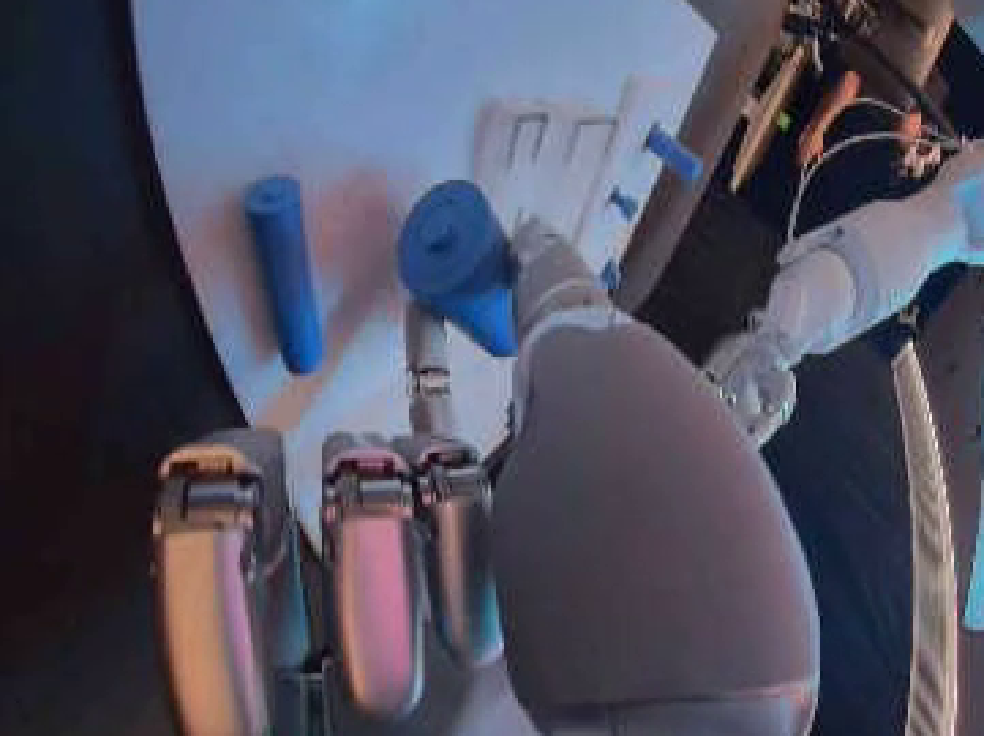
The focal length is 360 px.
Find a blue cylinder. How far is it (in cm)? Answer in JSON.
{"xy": [284, 271], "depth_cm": 8.5}
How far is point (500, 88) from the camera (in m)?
0.122
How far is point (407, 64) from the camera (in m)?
0.090
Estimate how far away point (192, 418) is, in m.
0.101
